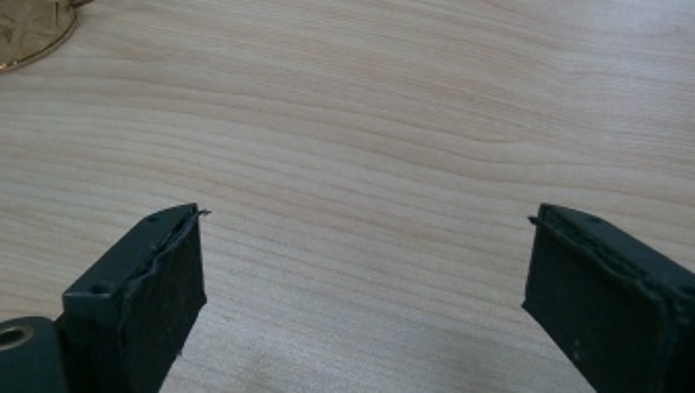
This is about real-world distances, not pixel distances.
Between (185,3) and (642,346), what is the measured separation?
0.783 feet

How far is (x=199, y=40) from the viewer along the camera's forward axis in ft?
0.686

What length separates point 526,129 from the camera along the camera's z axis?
6.85 inches

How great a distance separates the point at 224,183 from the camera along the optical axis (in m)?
0.159

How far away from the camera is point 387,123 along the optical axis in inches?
6.93

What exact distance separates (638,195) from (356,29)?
0.442ft

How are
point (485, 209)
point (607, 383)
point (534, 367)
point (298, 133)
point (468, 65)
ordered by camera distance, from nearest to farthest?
point (607, 383) → point (534, 367) → point (485, 209) → point (298, 133) → point (468, 65)

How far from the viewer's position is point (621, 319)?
0.230ft

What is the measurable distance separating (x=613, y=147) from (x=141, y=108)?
0.184 m

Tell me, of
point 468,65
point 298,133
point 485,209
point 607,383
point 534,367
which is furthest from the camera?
point 468,65

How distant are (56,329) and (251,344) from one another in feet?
0.233

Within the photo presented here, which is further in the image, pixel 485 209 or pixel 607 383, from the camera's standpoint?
pixel 485 209

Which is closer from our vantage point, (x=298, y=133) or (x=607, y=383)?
(x=607, y=383)

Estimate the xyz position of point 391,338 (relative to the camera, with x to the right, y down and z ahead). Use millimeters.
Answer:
(12, 40, 127)

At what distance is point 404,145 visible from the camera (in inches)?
6.67

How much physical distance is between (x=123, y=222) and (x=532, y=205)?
13.9cm

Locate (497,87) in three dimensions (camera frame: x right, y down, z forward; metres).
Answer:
(0.061, -0.045, 0.188)

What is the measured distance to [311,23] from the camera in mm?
216

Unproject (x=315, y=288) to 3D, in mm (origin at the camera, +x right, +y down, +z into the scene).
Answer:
(-10, 28, 136)

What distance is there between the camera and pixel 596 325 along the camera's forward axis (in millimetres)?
76

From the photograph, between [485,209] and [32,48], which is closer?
[485,209]

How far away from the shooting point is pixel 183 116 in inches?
7.05

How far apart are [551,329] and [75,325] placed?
0.083 m
